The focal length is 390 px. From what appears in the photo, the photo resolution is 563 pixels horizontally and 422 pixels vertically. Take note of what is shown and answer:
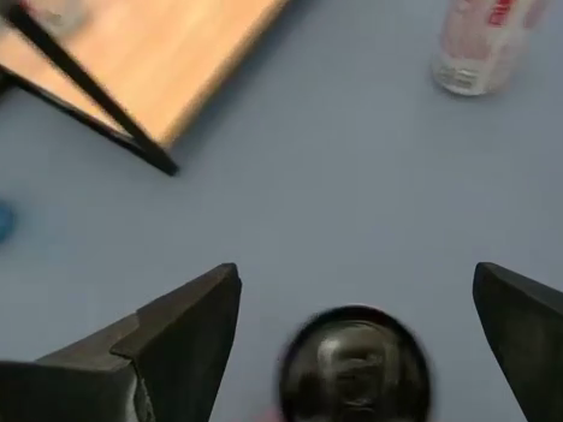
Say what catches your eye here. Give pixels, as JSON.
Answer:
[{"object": "dark-topped can", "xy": [353, 370]}]

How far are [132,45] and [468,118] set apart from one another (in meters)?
0.296

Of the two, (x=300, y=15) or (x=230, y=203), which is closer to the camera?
(x=230, y=203)

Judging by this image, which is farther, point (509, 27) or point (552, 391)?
point (509, 27)

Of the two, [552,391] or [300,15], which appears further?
[300,15]

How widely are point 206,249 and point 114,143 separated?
0.131 m

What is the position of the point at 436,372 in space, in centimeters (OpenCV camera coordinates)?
(11.3, 11.8, 27.3)

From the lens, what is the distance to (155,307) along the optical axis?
80 mm

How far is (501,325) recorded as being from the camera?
0.087 meters

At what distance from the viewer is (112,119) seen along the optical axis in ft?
0.961

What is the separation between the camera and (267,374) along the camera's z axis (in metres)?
0.283

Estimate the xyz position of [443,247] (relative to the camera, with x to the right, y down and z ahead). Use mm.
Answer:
(131, 29, 303)

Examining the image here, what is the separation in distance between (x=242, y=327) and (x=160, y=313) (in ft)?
0.754

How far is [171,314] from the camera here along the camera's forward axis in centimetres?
7.6

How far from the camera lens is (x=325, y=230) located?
12.44 inches

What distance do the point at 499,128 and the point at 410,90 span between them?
87mm

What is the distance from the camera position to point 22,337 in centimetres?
30.7

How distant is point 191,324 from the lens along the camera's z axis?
0.078 meters
